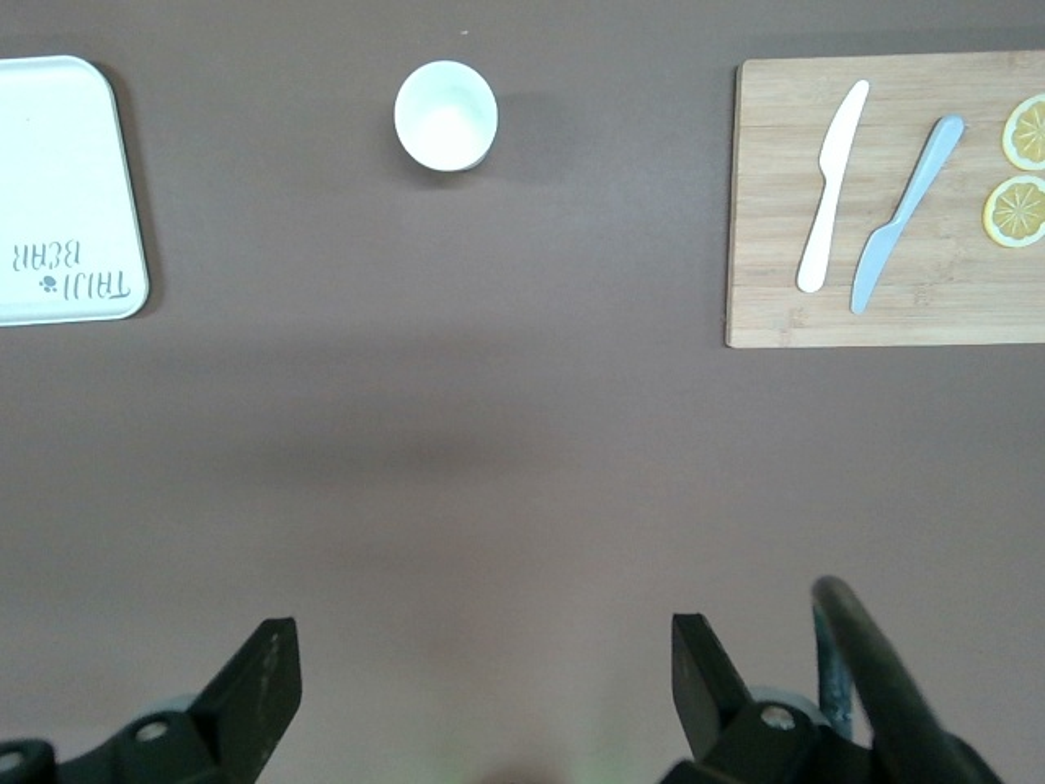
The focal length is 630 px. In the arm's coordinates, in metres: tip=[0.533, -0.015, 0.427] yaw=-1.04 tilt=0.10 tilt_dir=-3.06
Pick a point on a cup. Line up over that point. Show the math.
Cup: pixel (444, 102)
Going straight down, the gripper lands at: (529, 365)
Error right in the image ≈ -0.063 m
Error up in the image ≈ 0.215 m
Image right, in the arm's axes = (cos(yaw), sin(yaw)) = (cos(-1.04), sin(-1.04)) = (0.506, -0.862)
Image up, in the arm's axes = (-sin(yaw), cos(yaw)) = (0.862, 0.506)
Move = error right × image right + error up × image up = -0.063 × (0.506, -0.862) + 0.215 × (0.862, 0.506) = (0.153, 0.163) m
Target = tip + move = (0.533, -0.015) + (0.153, 0.163) = (0.686, 0.148) m
Distance to move = √(0.153² + 0.163²) = 0.224 m
Already lined up (within 0.02 m)? 0.224 ≥ 0.02, so no
